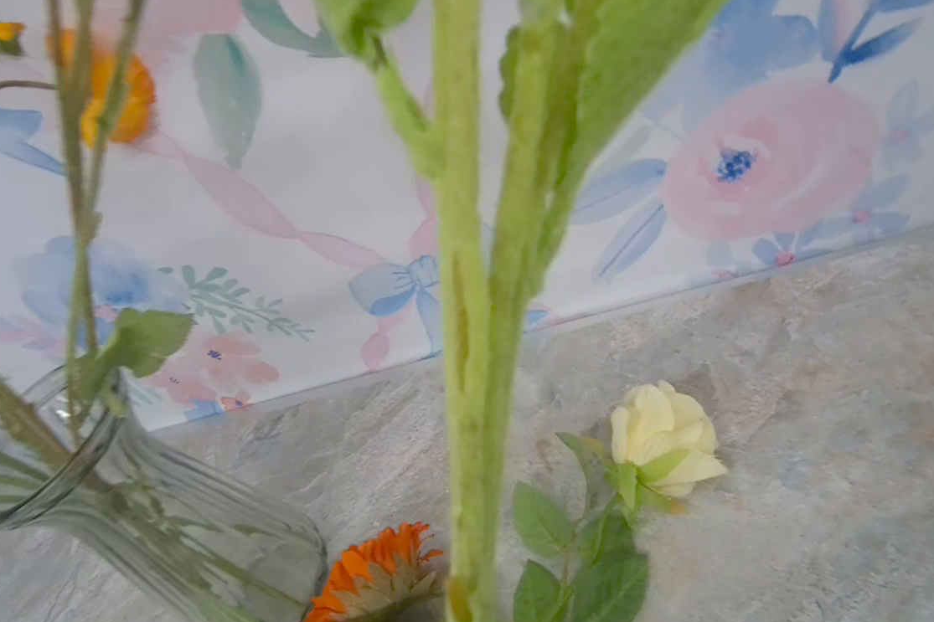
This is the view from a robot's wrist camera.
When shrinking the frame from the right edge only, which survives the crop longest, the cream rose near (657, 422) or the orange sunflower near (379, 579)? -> the orange sunflower
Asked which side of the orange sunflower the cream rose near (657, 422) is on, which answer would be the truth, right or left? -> right
